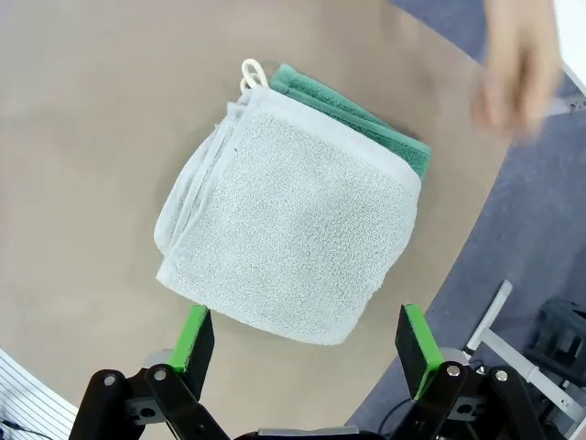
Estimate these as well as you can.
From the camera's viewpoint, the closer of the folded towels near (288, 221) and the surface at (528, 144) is the folded towels near (288, 221).
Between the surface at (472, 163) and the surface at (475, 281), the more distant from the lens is the surface at (475, 281).
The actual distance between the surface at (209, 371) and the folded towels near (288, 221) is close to 0.199m.
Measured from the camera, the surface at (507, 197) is 1.179m away.
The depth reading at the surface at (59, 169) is 0.291m.
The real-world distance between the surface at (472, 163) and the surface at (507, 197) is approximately 1.109m.
